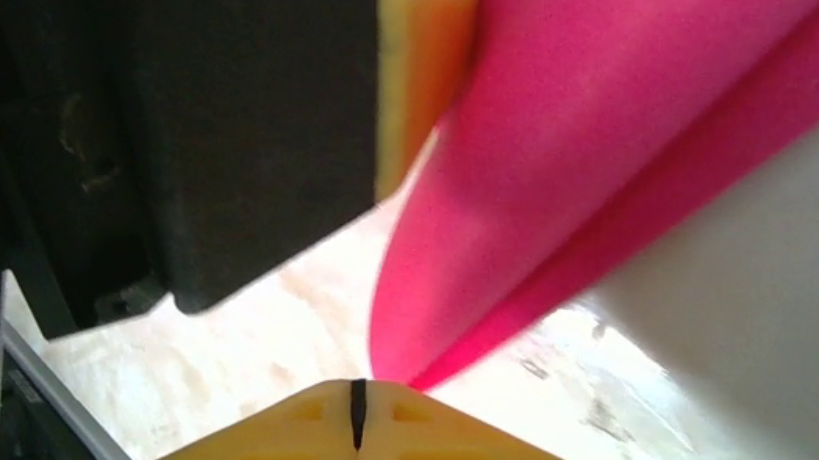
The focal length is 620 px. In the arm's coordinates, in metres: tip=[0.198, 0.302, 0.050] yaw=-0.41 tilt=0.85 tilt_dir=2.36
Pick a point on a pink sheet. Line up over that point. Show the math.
Pink sheet: at (666, 38)
Spot straight below the gripper: (497, 343)
Offset right in the picture ≈ 0.028 m
Offset up in the picture ≈ 0.056 m
Picture right, in the arm's axes = (cos(yaw), sin(yaw)) = (cos(-0.41), sin(-0.41)) = (0.917, -0.399)
Picture up, in the arm's axes = (-sin(yaw), cos(yaw)) = (0.399, 0.917)
Move = offset right · picture right + offset up · picture up = 0.028 · (0.917, -0.399) + 0.056 · (0.399, 0.917) = (0.048, 0.040) m
New position = tip + move = (0.198, 0.302) + (0.048, 0.040) = (0.246, 0.342) m
Length of the move = √(0.048² + 0.040²) = 0.062 m
Lined up before the move (within 0.02 m)? 0.062 ≥ 0.02, so no
